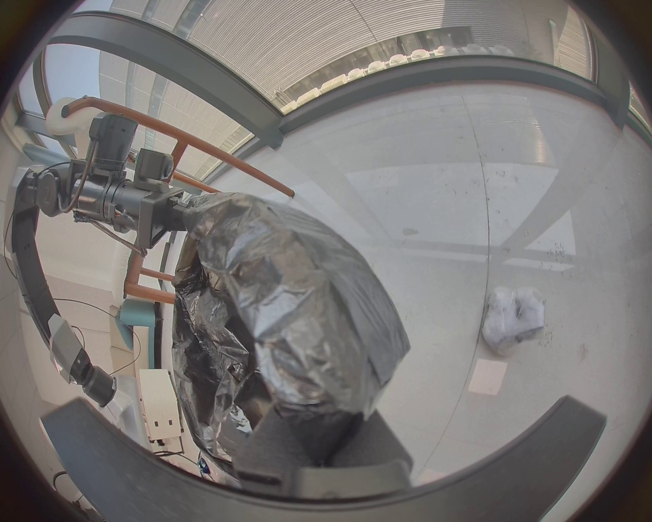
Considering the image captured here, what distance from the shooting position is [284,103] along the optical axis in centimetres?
66.4

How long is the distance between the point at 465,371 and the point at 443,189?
1.193 feet

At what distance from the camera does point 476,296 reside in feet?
0.820

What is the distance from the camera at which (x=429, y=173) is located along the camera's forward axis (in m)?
0.338

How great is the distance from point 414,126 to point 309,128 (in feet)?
1.534

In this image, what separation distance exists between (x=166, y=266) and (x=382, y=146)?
3.067m

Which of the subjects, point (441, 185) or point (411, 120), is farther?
point (411, 120)

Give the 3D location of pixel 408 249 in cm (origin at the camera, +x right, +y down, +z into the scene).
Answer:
(17.4, -2.4, 34.2)

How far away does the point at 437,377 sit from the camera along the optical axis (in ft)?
0.835

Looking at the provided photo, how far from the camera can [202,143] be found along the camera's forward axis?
34.7 centimetres

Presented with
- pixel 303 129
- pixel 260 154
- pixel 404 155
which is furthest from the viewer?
pixel 260 154

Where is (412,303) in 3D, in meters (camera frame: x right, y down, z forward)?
(0.171, 0.082, 0.318)

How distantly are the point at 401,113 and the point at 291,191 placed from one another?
1.442 feet

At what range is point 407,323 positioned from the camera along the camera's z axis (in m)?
0.317

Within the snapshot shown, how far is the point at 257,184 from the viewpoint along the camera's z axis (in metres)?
0.795

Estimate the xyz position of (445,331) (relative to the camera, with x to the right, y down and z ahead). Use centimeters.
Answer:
(22.1, 12.8, 27.0)

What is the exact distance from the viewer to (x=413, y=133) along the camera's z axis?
1.231 ft

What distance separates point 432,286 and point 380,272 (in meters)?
0.113

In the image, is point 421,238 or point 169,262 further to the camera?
point 169,262

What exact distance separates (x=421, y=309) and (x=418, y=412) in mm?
209

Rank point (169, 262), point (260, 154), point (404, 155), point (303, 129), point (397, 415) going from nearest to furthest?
point (397, 415)
point (404, 155)
point (303, 129)
point (260, 154)
point (169, 262)

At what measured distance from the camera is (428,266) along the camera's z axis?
313 mm

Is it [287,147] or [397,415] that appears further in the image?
[287,147]
